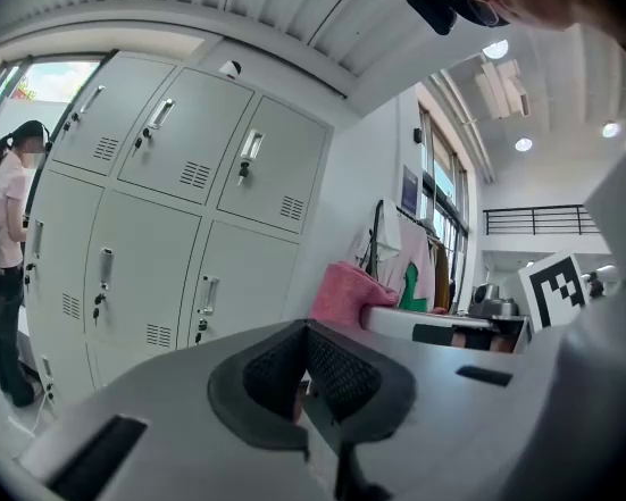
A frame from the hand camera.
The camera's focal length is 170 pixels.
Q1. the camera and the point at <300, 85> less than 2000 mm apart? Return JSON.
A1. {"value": true}

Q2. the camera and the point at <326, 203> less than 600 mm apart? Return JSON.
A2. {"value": false}

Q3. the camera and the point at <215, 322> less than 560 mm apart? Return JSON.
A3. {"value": true}

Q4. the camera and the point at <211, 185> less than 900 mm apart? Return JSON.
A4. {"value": true}

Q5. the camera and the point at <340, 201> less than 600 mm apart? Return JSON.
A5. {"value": false}

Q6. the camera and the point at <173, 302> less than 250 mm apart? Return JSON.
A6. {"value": false}

